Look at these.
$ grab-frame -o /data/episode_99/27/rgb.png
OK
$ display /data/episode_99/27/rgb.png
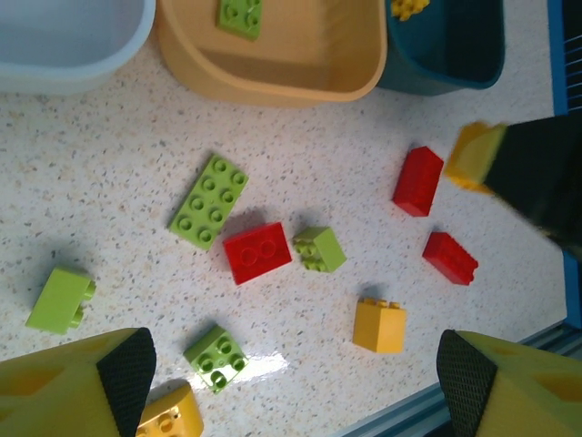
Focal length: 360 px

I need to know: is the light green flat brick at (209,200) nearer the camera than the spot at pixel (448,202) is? Yep
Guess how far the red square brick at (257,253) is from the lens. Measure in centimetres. 25.6
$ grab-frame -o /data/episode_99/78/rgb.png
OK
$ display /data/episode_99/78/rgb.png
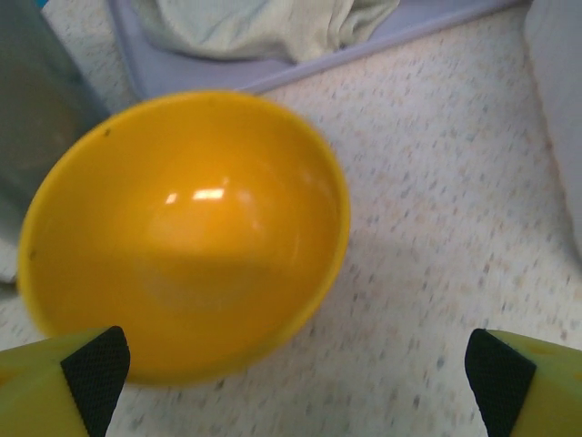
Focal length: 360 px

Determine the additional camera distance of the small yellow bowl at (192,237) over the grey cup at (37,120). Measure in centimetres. 4.2
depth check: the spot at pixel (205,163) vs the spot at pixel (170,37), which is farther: spot at pixel (170,37)
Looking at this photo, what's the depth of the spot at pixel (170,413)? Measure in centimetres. 14.2
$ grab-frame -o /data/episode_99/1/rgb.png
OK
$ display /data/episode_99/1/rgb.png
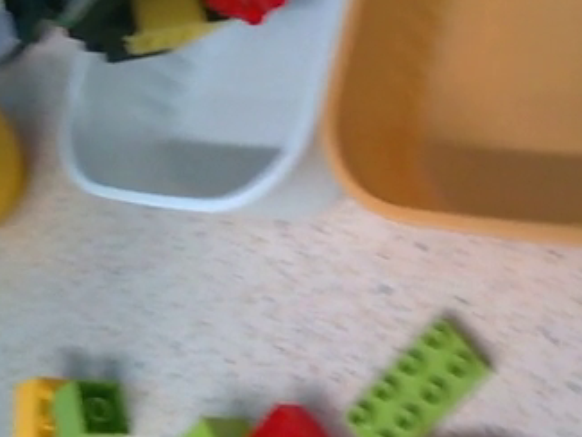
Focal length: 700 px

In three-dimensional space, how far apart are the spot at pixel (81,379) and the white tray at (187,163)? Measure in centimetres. 13.9
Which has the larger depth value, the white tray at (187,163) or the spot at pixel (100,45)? white tray at (187,163)
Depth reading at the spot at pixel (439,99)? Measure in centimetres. 32.7
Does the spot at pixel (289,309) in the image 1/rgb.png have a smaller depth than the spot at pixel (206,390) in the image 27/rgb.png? Nope
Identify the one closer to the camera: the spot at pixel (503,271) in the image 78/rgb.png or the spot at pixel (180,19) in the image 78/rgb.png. spot at pixel (503,271) in the image 78/rgb.png
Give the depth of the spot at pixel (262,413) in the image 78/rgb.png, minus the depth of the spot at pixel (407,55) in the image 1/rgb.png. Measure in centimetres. -17.7
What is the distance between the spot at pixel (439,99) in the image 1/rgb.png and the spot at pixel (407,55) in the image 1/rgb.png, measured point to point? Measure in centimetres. 2.6
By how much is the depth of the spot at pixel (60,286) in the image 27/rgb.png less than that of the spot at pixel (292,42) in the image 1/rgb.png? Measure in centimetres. 20.8
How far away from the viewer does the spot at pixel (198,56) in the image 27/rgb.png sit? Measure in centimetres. 19.3
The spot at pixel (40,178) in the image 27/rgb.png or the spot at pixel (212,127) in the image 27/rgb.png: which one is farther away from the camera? spot at pixel (212,127) in the image 27/rgb.png
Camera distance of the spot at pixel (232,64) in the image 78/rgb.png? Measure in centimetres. 22.9
